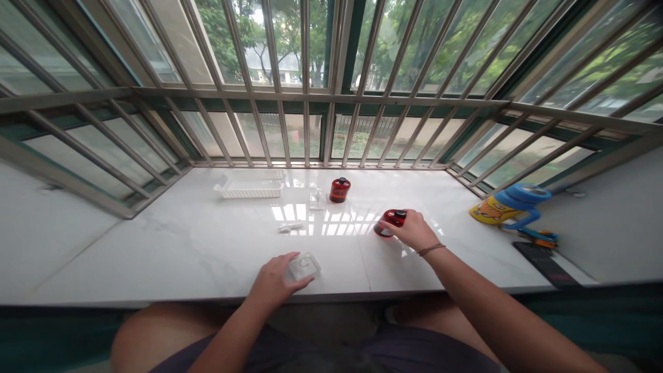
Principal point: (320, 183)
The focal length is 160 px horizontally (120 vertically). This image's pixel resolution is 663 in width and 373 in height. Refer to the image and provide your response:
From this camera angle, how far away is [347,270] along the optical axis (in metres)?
0.441

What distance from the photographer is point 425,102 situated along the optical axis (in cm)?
60.0

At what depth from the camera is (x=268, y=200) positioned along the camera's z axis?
2.192 feet

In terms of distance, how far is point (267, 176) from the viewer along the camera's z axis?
0.711 meters

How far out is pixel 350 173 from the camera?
0.891m

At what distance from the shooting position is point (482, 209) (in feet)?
1.971

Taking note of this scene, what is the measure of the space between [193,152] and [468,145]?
143.4 centimetres

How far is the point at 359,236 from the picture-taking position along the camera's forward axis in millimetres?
538

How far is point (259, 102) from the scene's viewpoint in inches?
28.35

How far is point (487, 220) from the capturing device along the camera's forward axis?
1.960ft

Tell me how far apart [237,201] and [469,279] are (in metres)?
0.740

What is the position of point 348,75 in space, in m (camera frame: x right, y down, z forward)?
(0.100, -0.515, 0.574)

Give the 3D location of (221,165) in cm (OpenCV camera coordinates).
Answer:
(-53.1, -13.3, 85.0)

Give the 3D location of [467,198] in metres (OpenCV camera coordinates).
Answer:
(0.755, 0.099, 0.824)
